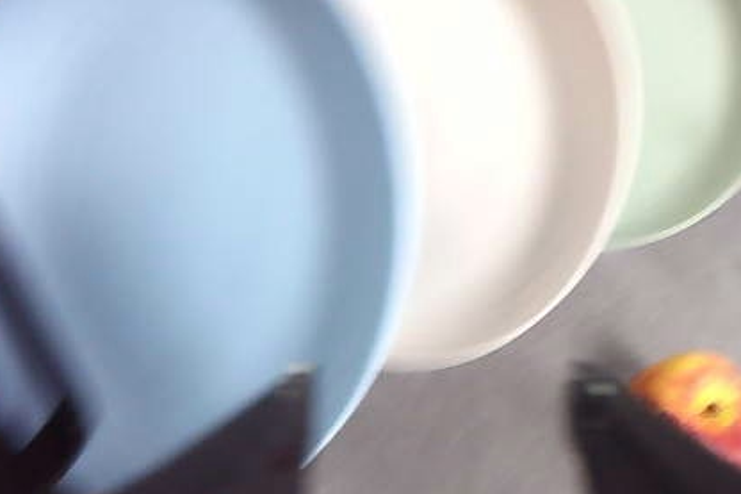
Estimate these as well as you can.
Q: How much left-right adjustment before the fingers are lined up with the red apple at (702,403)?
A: 12.9cm to the right
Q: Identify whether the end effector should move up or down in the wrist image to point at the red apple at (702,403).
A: down
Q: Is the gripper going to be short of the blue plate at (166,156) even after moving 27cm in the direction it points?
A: no
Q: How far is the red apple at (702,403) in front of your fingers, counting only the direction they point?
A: about 23.4cm
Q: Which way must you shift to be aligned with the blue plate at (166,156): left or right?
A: left
